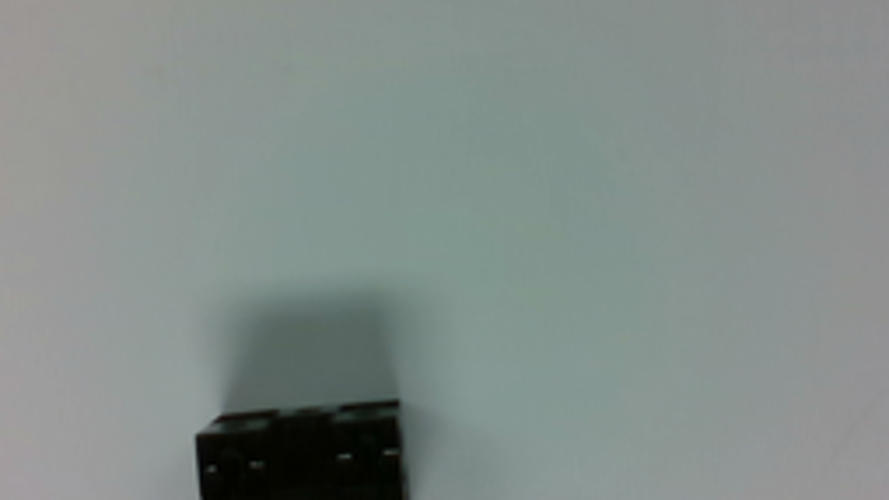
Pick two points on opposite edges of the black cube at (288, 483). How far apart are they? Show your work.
Actual span ≈ 5.8 cm
Edge pixels: (200, 493), (405, 470)
Span in the image = √((405 − 200)² + (493 − 470)²) = 206 px
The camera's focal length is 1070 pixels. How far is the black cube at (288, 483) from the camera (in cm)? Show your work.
Distance = focal length × actual span ÷ span in the image = 1070 × 5.8 ÷ 206 = 30.1 cm
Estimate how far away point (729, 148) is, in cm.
34.1
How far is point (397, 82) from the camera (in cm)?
34.0
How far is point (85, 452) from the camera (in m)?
0.342
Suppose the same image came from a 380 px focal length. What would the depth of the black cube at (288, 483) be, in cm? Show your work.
Distance = focal length × actual span ÷ span in the image = 380 × 5.8 ÷ 206 = 10.7 cm
